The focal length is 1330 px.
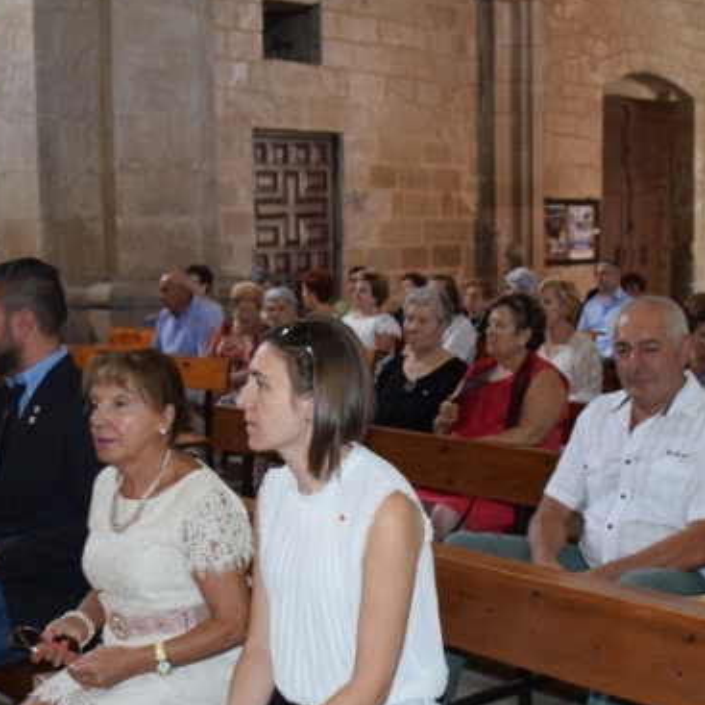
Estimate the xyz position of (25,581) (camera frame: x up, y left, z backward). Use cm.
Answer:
(-60, 85, -345)

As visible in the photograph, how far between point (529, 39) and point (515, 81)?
0.43 metres

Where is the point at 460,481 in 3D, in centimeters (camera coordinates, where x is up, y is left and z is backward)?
(-44, -37, -455)

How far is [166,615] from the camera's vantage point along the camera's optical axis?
2952mm

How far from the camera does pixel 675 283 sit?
16461mm

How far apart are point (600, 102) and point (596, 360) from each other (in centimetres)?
892

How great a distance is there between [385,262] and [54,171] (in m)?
3.88

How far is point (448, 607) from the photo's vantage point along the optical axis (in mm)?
3036

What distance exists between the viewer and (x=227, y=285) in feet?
35.3

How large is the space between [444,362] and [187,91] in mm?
4988

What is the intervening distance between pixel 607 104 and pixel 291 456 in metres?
13.5

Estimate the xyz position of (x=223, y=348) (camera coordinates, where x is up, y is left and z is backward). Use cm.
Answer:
(2, 80, -824)

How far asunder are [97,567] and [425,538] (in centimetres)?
91

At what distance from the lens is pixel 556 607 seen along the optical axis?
108 inches

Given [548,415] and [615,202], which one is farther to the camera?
[615,202]

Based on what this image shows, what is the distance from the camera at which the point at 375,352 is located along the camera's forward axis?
7.81 m

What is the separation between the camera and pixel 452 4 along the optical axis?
13.2 m

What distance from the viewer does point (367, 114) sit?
12.5 meters

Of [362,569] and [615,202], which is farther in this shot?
[615,202]

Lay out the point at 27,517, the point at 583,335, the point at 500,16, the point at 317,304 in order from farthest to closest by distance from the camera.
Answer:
the point at 500,16 → the point at 317,304 → the point at 583,335 → the point at 27,517

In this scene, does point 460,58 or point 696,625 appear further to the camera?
point 460,58

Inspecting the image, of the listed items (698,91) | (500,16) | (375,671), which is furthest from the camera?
(698,91)

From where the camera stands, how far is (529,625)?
2.83 meters
